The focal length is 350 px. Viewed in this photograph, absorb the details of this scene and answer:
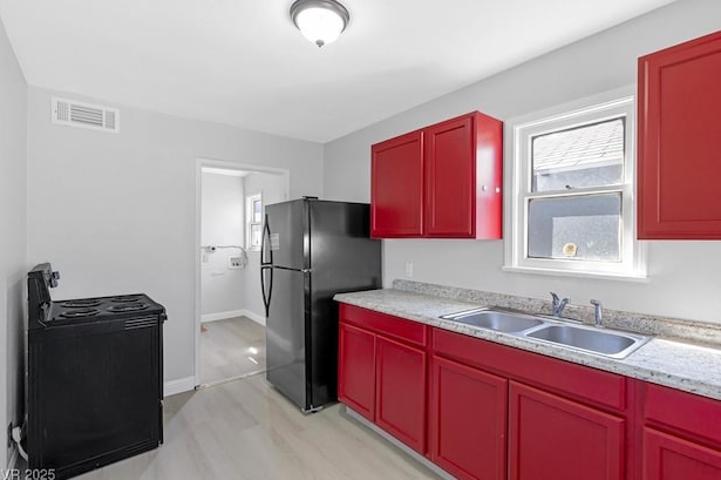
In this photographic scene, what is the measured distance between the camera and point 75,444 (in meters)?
2.12

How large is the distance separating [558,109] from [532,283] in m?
1.08

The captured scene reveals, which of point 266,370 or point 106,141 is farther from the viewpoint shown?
point 266,370

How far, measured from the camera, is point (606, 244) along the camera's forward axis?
1993 mm

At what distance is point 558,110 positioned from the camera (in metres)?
2.13

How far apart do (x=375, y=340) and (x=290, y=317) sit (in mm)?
897

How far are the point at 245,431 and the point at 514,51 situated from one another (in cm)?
314

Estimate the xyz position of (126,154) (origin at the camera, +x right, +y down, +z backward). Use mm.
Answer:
(-1968, -720, -2988)

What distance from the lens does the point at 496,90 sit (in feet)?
8.09

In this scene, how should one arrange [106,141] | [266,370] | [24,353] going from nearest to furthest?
[24,353] → [106,141] → [266,370]

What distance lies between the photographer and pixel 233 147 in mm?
3565

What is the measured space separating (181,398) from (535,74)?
3744mm

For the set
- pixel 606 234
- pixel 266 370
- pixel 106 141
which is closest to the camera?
pixel 606 234

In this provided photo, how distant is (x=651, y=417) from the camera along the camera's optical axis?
4.15 ft

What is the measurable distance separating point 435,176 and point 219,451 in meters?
2.34

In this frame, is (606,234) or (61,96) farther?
(61,96)

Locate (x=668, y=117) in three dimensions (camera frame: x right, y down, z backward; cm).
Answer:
(127, -50, -144)

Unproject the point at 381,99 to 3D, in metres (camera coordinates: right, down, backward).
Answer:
(0.18, -1.16, -2.90)

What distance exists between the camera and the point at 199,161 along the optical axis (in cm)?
336

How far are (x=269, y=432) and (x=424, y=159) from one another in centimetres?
227

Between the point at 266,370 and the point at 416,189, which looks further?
the point at 266,370

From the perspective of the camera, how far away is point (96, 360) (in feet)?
7.20

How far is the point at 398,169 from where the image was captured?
2714 millimetres
